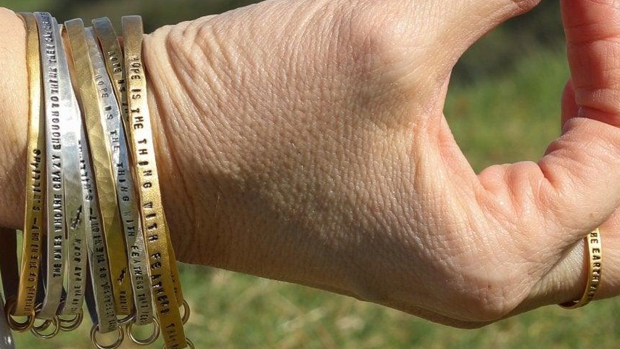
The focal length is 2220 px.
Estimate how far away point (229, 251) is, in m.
0.467
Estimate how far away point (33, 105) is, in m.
0.446
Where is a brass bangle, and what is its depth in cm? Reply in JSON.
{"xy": [154, 201], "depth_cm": 45.0}
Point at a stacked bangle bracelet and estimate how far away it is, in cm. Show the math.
Pixel: (93, 196)
Endpoints: (75, 19), (108, 348)
Size in pixels = √((108 − 75)² + (348 − 19)²) = 331 px
Real size ≈ 6.8 cm
Distance from the camera = focal length × real size / size in pixels = 2220 × 6.8 / 331 = 45.6 cm
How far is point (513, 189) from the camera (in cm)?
45.2
